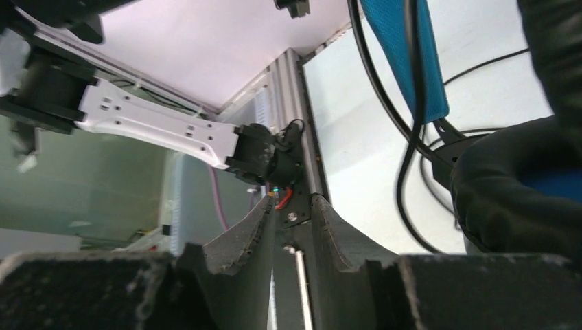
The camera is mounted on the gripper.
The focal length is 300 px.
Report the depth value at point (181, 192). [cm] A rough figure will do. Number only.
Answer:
82
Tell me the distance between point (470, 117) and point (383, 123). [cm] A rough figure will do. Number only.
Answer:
12
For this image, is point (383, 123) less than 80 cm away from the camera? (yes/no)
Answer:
Yes.
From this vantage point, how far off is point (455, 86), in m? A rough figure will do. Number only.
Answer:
0.39
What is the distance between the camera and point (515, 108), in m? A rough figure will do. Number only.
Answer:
0.34
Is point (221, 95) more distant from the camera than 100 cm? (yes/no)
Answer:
No.
